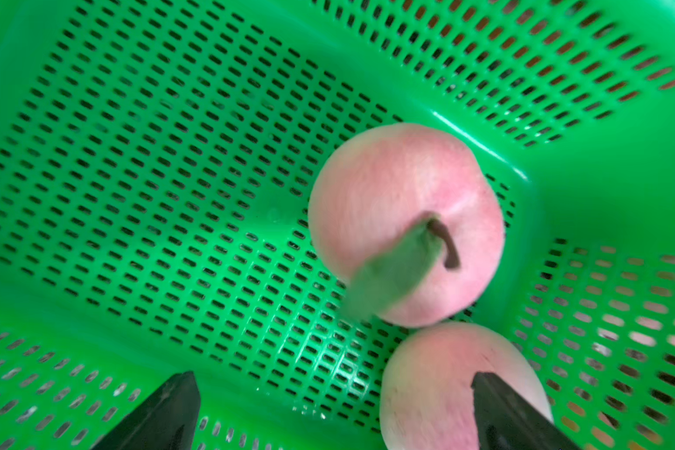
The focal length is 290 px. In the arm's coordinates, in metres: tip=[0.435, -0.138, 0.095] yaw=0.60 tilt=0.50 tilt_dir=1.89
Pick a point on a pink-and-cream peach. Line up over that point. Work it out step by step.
Pink-and-cream peach: at (429, 413)
Where the gripper would land: (313, 314)
Gap right in the picture ≈ 0.043 m
Gap up in the picture ≈ -0.024 m
Picture right, in the arm's axes = (cos(yaw), sin(yaw)) = (cos(0.60), sin(0.60)) = (0.825, 0.565)
Picture up, in the arm's axes = (-sin(yaw), cos(yaw)) = (-0.565, 0.825)
Move = gap right * picture right + gap up * picture up = 0.043 * (0.825, 0.565) + (-0.024) * (-0.565, 0.825) = (0.049, 0.004) m
Target = tip + move = (0.435, -0.138) + (0.049, 0.004) = (0.484, -0.134) m
Distance to move = sqrt(0.049^2 + 0.004^2) = 0.049 m
Already lined up (within 0.02 m)? 0.049 >= 0.02, so no
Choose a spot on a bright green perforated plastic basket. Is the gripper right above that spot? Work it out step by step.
Bright green perforated plastic basket: at (643, 177)
Where the gripper would land: (313, 314)
Gap right in the picture ≈ 0.155 m
Gap up in the picture ≈ 0.071 m
Picture right, in the arm's axes = (cos(yaw), sin(yaw)) = (cos(0.60), sin(0.60)) = (0.825, 0.565)
Picture up, in the arm's axes = (-sin(yaw), cos(yaw)) = (-0.565, 0.825)
Move = gap right * picture right + gap up * picture up = 0.155 * (0.825, 0.565) + 0.071 * (-0.565, 0.825) = (0.088, 0.146) m
Target = tip + move = (0.435, -0.138) + (0.088, 0.146) = (0.523, 0.008) m
Distance to move = sqrt(0.088^2 + 0.146^2) = 0.170 m
Lined up (within 0.02 m)? 0.170 >= 0.02, so no
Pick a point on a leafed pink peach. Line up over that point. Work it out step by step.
Leafed pink peach: at (404, 222)
Where the gripper would land: (313, 314)
Gap right in the picture ≈ 0.026 m
Gap up in the picture ≈ 0.050 m
Picture right, in the arm's axes = (cos(yaw), sin(yaw)) = (cos(0.60), sin(0.60)) = (0.825, 0.565)
Picture up, in the arm's axes = (-sin(yaw), cos(yaw)) = (-0.565, 0.825)
Move = gap right * picture right + gap up * picture up = 0.026 * (0.825, 0.565) + 0.050 * (-0.565, 0.825) = (-0.007, 0.056) m
Target = tip + move = (0.435, -0.138) + (-0.007, 0.056) = (0.428, -0.082) m
Distance to move = sqrt((-0.007)^2 + 0.056^2) = 0.056 m
Already lined up (within 0.02 m)? 0.056 >= 0.02, so no
